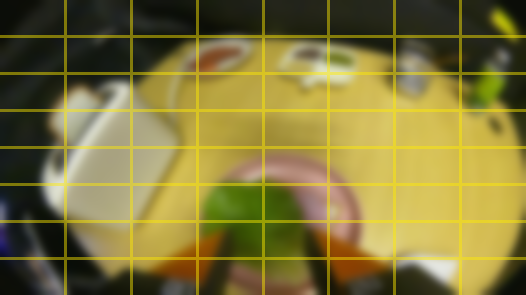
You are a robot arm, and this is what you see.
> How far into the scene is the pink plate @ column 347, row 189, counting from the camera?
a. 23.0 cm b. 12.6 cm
a
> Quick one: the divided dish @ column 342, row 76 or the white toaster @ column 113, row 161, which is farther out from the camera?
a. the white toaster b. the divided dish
b
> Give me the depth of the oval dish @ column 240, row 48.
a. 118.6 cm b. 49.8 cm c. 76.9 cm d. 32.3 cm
b
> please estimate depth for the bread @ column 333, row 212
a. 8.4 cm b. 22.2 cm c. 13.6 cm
b
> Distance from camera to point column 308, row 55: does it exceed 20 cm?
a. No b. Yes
b
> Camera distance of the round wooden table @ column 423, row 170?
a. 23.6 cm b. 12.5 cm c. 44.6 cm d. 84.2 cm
a
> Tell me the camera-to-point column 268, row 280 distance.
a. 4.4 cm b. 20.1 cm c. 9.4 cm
b
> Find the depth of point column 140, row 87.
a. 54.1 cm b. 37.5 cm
a
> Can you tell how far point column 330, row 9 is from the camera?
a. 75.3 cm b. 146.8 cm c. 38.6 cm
c
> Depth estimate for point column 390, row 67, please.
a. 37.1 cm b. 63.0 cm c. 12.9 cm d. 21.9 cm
a
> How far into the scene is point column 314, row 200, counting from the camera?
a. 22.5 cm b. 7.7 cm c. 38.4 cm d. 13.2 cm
a
